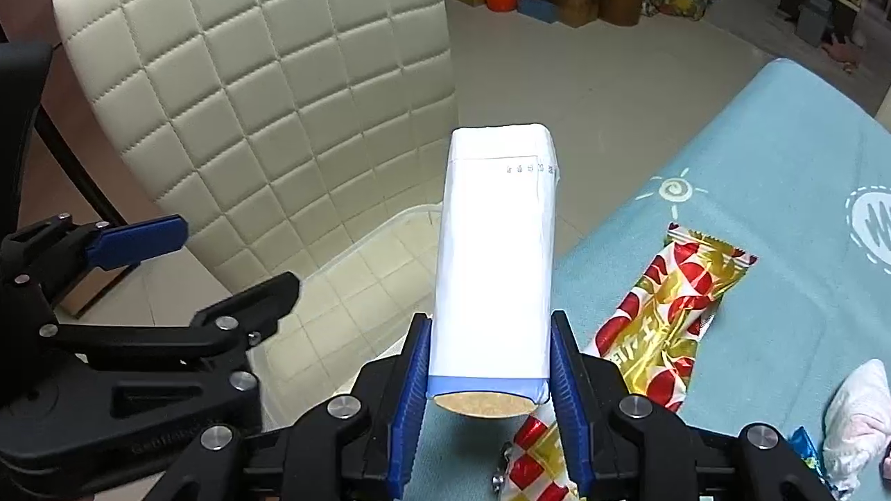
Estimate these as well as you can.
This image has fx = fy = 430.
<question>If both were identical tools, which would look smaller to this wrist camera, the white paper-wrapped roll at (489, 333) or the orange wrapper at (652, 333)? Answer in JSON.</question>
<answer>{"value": "the orange wrapper"}</answer>
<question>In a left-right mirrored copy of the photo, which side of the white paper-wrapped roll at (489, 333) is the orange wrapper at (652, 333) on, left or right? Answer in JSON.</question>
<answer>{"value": "left"}</answer>
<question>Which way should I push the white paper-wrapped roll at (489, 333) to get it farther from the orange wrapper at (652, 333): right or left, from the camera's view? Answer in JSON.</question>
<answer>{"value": "left"}</answer>
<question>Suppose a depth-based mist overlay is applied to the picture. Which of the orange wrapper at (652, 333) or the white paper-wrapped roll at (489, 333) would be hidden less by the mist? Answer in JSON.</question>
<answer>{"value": "the white paper-wrapped roll"}</answer>
